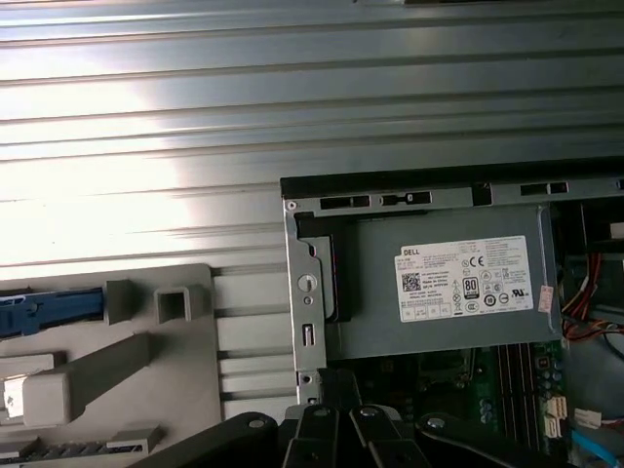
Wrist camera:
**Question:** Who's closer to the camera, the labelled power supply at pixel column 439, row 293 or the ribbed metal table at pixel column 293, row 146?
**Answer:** The labelled power supply.

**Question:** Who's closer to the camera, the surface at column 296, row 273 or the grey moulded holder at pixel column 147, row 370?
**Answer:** The surface at column 296, row 273.

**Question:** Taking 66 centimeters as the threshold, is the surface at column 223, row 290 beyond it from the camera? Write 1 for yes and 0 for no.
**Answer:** 0

